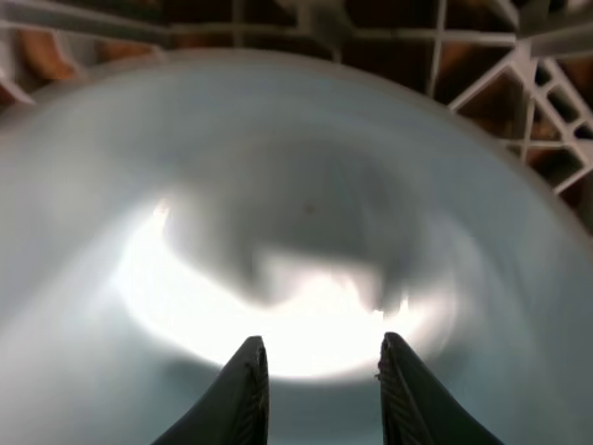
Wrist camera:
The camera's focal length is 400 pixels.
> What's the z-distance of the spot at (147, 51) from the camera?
Roughly 177mm from the viewpoint.
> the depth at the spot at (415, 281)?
Around 180mm.
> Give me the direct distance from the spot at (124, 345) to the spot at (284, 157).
About 110mm.
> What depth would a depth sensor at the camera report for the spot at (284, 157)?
Somewhere near 169mm.
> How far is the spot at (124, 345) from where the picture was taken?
About 185mm.
